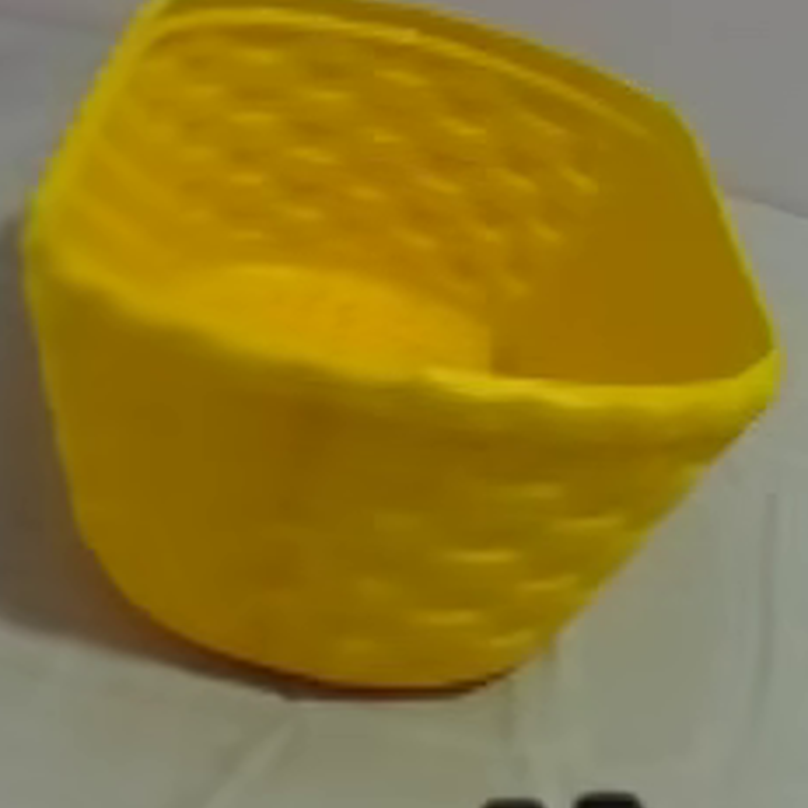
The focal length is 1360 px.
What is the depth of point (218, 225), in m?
0.471
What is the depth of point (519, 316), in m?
0.502
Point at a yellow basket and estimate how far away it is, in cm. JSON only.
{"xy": [400, 309], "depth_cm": 50.4}
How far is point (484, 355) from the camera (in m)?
0.506
